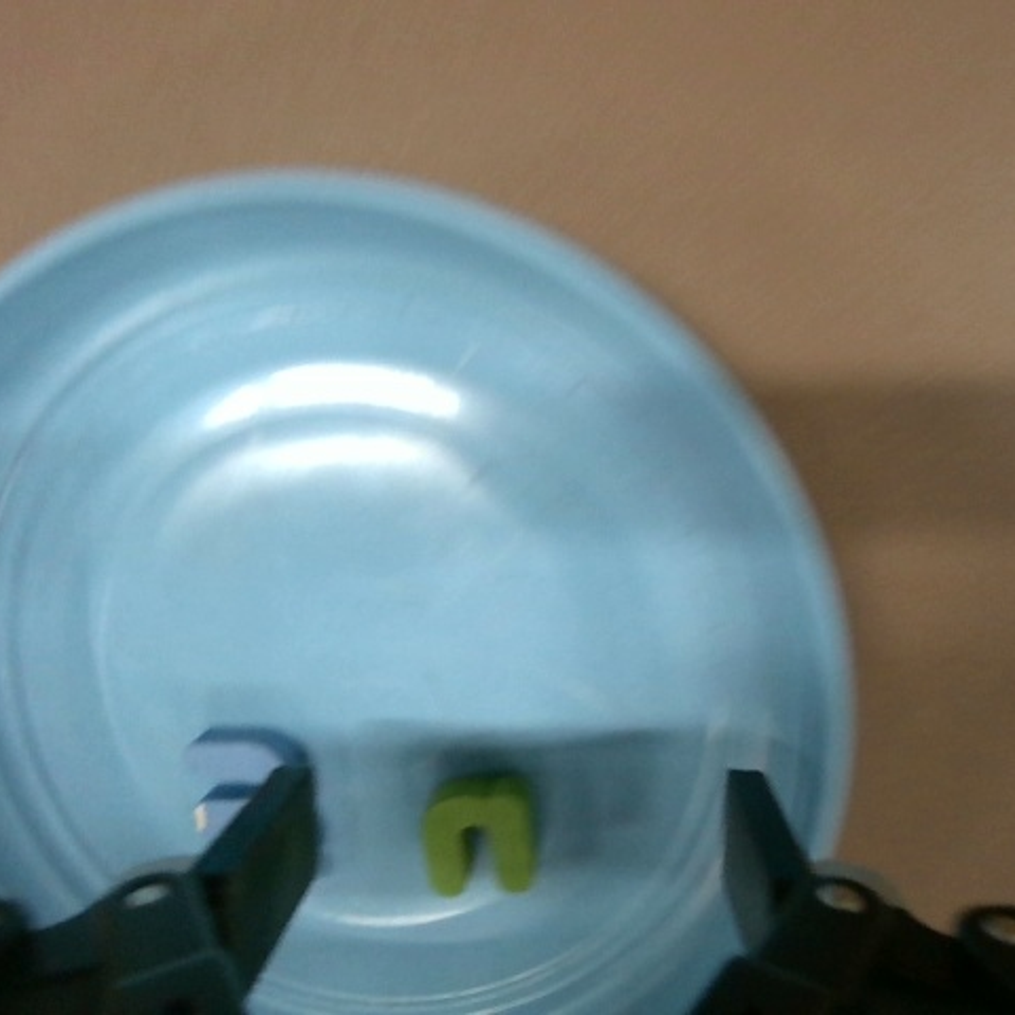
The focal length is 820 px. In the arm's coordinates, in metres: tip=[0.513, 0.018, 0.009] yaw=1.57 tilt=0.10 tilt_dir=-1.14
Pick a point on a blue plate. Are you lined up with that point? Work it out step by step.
Blue plate: at (330, 459)
Going straight down, the gripper lands at: (520, 817)
Offset right in the picture ≈ -0.038 m
Offset up in the picture ≈ 0.074 m
Picture right, in the arm's axes = (cos(yaw), sin(yaw)) = (cos(1.57), sin(1.57)) = (0.001, 1.000)
Picture up, in the arm's axes = (-sin(yaw), cos(yaw)) = (-1.000, 0.001)
Move = offset right * picture right + offset up * picture up = -0.038 * (0.001, 1.000) + 0.074 * (-1.000, 0.001) = (-0.074, -0.038) m
New position = tip + move = (0.513, 0.018) + (-0.074, -0.038) = (0.439, -0.020) m
Length of the move = sqrt((-0.074)^2 + (-0.038)^2) = 0.083 m
Lined up (within 0.02 m)? 0.083 >= 0.02, so no
